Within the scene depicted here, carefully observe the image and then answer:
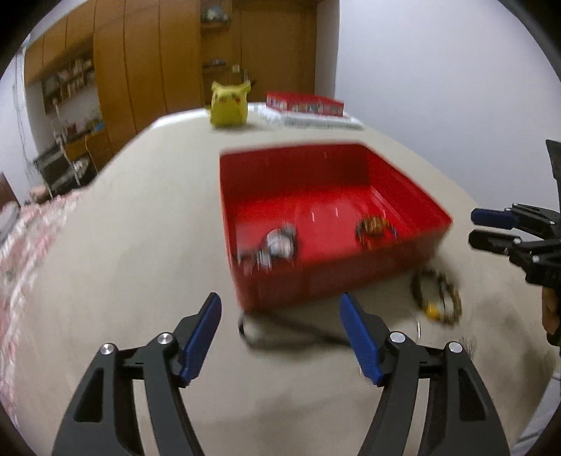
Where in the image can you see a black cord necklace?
(291, 332)

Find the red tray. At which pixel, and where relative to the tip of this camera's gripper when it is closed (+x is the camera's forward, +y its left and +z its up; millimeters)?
[316, 281], offset (41, -29, 0)

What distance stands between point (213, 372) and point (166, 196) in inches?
11.63

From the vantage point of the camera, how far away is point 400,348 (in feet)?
0.21

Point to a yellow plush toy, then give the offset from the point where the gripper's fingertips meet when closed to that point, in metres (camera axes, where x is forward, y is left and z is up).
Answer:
(228, 109), offset (0.433, 0.161, 0.434)

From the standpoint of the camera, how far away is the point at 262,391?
0.14 metres

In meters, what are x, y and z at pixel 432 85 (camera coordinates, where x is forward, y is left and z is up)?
(0.744, -0.855, 0.863)

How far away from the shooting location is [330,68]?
1.75m

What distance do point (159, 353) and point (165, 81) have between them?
2.23 metres

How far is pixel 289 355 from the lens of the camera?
0.527ft

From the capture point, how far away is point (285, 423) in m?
0.12

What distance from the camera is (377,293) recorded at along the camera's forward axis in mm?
204

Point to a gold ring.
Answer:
[373, 226]

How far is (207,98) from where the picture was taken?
1.82 m

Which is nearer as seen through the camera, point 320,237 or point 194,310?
point 194,310

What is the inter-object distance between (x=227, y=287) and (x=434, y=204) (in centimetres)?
26.4

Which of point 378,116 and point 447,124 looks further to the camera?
point 378,116

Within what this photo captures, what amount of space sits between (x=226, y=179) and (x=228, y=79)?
2180 mm

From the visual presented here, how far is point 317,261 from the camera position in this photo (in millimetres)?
154

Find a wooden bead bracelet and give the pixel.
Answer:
[437,296]

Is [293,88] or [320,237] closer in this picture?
[320,237]

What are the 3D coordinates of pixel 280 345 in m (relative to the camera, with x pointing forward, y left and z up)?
(0.167, 0.000, -0.091)
